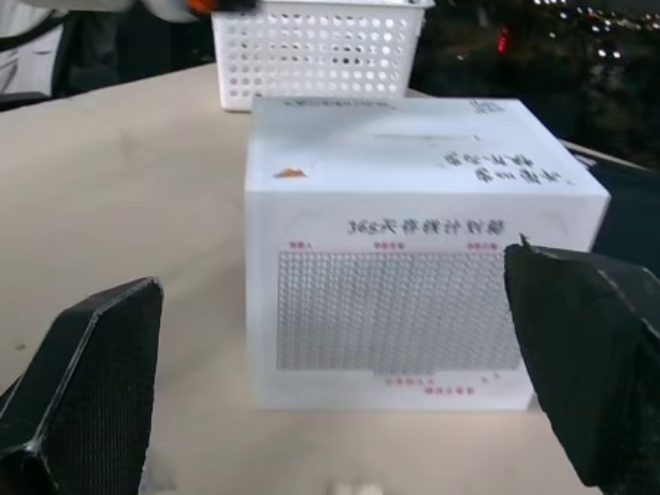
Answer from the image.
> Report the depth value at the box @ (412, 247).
Approx. 11.0 inches
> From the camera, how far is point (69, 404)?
Approx. 2.4 inches
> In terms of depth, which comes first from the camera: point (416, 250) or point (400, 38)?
Point (416, 250)
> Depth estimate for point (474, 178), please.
Approx. 11.2 inches
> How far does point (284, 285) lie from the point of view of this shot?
Approx. 11.3 inches
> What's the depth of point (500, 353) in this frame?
Approx. 12.6 inches
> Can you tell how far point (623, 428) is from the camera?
Approx. 2.9 inches
